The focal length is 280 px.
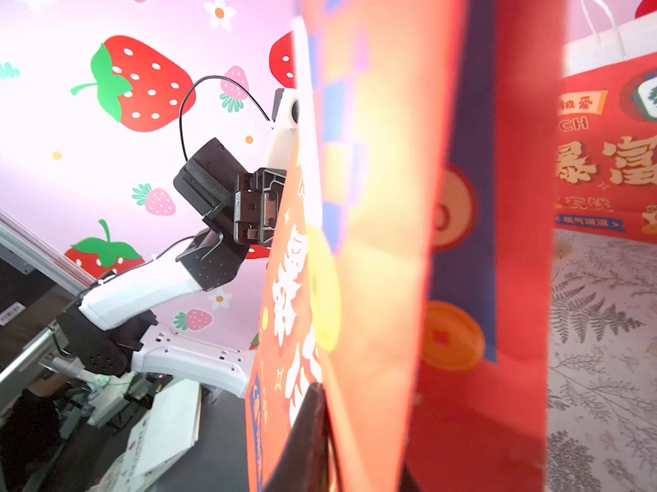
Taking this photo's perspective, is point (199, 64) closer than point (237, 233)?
No

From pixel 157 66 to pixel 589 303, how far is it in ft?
2.917

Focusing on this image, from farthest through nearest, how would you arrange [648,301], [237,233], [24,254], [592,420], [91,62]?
1. [24,254]
2. [91,62]
3. [648,301]
4. [592,420]
5. [237,233]

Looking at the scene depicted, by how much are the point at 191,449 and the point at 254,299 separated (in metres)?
0.365

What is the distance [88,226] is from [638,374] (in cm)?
98.7

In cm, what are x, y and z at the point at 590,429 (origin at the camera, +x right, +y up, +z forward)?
(30.3, -19.8, 31.2)

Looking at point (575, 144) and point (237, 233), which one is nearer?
point (237, 233)

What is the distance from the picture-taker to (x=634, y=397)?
30.6cm

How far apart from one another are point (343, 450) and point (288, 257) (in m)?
0.107

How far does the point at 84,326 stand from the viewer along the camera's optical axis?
410 mm

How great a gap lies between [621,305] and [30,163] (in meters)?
1.069

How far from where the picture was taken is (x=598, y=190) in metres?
0.403

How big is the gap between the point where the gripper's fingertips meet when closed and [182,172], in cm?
29.7

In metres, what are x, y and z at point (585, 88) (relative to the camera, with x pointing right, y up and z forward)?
(0.323, 0.184, 0.331)

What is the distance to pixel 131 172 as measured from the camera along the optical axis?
2.091 ft

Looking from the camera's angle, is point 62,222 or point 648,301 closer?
point 648,301

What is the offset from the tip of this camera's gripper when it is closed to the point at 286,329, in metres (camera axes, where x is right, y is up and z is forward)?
(-0.027, 0.006, 0.060)

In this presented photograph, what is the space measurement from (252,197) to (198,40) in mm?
532

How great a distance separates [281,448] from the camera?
0.067 m

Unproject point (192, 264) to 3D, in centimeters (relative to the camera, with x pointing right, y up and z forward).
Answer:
(-17.4, -2.2, 36.2)

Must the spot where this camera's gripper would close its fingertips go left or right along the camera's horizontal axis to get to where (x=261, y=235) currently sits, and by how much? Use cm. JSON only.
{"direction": "left", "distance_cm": 7.1}

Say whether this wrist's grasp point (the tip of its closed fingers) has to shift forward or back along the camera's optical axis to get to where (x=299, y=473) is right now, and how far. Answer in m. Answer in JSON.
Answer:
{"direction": "back", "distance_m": 0.035}

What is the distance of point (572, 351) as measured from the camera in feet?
1.212

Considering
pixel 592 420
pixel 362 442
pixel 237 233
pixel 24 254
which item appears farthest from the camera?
pixel 24 254

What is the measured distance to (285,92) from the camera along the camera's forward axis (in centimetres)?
25.6

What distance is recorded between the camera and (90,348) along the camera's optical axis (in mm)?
421

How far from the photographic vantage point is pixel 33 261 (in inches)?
24.35
